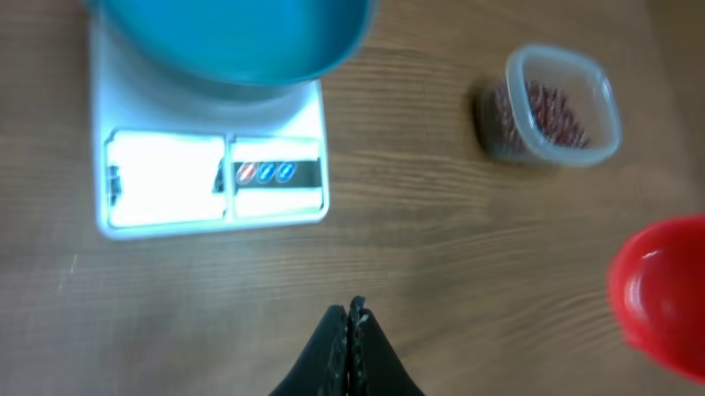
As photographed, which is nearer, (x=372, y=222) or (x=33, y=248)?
(x=33, y=248)

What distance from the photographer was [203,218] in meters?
0.237

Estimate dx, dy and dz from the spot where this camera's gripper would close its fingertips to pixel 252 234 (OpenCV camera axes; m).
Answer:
(-0.074, -0.007, 0.169)

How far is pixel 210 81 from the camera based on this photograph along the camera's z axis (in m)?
0.179

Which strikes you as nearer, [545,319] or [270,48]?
[270,48]

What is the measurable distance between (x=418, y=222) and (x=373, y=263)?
62 millimetres

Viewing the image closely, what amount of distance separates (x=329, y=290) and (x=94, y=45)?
0.232 meters

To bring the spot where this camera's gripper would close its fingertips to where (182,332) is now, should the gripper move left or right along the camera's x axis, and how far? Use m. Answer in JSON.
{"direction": "left", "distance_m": 0.110}

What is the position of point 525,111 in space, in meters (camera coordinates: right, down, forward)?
(0.158, -0.080, 0.327)

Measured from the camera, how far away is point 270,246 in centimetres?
26.9

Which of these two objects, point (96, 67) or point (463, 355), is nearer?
point (96, 67)

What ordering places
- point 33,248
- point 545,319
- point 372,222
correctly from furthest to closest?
point 545,319
point 372,222
point 33,248

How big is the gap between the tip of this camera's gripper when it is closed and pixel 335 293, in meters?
0.194

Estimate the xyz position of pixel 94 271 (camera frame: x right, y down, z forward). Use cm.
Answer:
(-15.9, 4.4, 21.7)

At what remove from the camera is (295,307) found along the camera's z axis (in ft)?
0.878

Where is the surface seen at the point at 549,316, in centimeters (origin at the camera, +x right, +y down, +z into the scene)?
(21.4, 12.9, 38.9)

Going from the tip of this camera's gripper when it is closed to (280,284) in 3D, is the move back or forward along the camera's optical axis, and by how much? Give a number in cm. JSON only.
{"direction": "forward", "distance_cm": 17.1}

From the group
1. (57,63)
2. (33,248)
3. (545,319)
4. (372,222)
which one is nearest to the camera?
(33,248)

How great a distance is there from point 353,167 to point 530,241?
22.9 cm

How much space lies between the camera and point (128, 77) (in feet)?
0.741

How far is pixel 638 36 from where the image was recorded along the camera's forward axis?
2.131 ft

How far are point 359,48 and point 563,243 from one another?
0.326 meters

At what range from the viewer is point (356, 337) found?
0.074m

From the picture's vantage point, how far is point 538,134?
328 mm

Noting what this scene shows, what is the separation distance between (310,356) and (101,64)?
24.4 centimetres

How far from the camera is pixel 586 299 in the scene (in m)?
0.423

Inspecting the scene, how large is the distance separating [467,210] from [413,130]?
9.9cm
